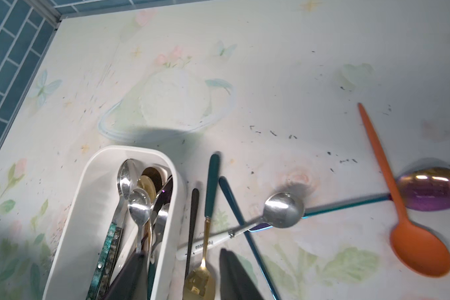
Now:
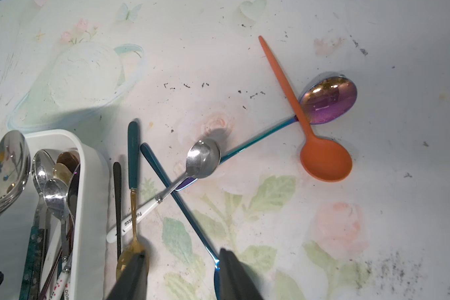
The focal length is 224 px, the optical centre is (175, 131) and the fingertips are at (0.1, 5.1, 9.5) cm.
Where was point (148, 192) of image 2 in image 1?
[220, 224]
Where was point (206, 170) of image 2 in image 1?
[287, 223]
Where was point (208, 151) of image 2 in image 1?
[290, 205]
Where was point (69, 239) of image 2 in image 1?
[142, 243]
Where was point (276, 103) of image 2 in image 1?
[368, 175]
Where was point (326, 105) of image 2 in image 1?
[430, 195]
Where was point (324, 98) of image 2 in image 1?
[430, 188]
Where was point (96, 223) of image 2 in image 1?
[173, 240]
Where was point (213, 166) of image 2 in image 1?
[293, 221]
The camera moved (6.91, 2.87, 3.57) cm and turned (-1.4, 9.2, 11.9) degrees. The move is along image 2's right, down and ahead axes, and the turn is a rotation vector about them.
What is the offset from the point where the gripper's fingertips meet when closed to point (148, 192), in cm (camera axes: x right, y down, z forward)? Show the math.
Match in image 1: (220, 224)
Lens distortion: small
Without the rotation = (220, 224) rotated by (1.4, -9.2, -11.9) degrees = (200, 208)
Parallax in x = 200 − 148 = 52 px
Pixels from centre = 200 − 175 = 25 px
Depth = (focal length × move right − pixels from centre × move ahead) / parallax = (224 × 6.91 − 25 × 3.57) / 52 = (1547.84 − 89.25) / 52 = 1458.59 / 52 = 28.0 cm
Right of the camera ≈ -3.4 cm
Down from the camera ≈ 7.2 cm
From the fingertips = (right, down, depth) − fingertips = (-3.4, 7.2, 28.0) − (0.1, 5.1, 9.5) = (-3.5, 2.1, 18.5) cm
Would the fingertips close on that exact spot? no
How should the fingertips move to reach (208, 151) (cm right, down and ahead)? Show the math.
Match in image 1: (290, 205)
Lens distortion: small
Without the rotation = (290, 205) rotated by (1.4, -9.2, -11.9) degrees = (258, 174)
Parallax in x = 258 − 208 = 50 px
Pixels from centre = 258 − 175 = 83 px
Depth = (focal length × move right − pixels from centre × move ahead) / parallax = (224 × 6.91 − 83 × 3.57) / 50 = (1547.84 − 296.31) / 50 = 1251.53 / 50 = 25.0 cm
Right of the camera ≈ 3.6 cm
Down from the camera ≈ 2.1 cm
From the fingertips = (right, down, depth) − fingertips = (3.6, 2.1, 25.0) − (0.1, 5.1, 9.5) = (3.5, -3.0, 15.5) cm
Would the fingertips close on that exact spot? no
